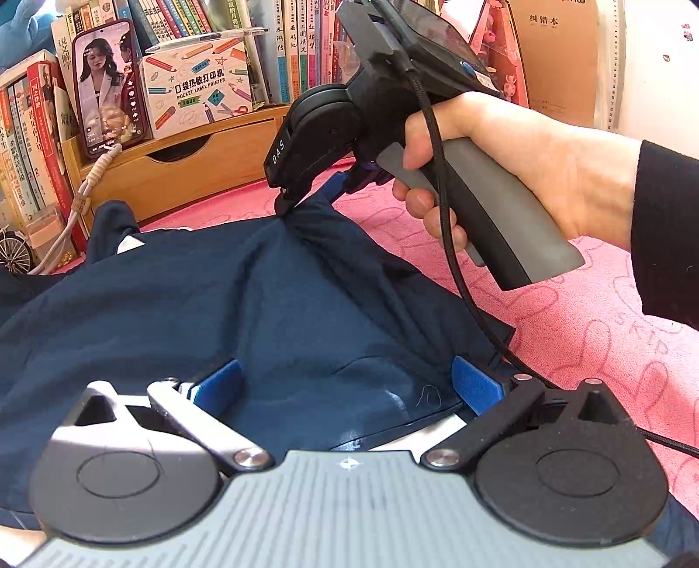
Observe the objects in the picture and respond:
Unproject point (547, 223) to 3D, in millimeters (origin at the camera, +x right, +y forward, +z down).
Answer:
(82, 115, -24)

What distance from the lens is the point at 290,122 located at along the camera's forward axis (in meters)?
0.167

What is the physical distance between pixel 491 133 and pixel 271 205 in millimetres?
252

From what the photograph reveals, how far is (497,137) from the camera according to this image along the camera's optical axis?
11.6 cm

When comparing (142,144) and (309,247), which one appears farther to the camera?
(142,144)

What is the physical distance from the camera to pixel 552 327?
17.4 cm

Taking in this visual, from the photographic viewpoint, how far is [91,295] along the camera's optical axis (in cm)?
15.1

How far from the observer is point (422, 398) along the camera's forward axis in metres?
0.129

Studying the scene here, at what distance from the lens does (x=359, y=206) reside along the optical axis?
31.1 centimetres

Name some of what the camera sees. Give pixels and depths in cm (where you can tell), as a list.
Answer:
- black cable (455, 271)
- propped phone (107, 88): 23.5 cm
- navy garment (175, 306): 16.6 cm
- label printer box (197, 88): 27.1 cm
- pink bunny-print towel (568, 341): 16.4 cm

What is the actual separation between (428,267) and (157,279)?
0.599 ft

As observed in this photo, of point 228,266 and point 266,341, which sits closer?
point 266,341

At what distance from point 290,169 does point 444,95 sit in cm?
10.5

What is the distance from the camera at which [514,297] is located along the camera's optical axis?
19.8 centimetres

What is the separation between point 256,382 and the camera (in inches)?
5.57

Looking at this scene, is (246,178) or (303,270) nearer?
(303,270)

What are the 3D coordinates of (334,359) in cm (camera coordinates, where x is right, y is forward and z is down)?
(-0.6, 14.5, 3.6)

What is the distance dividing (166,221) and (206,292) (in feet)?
0.618
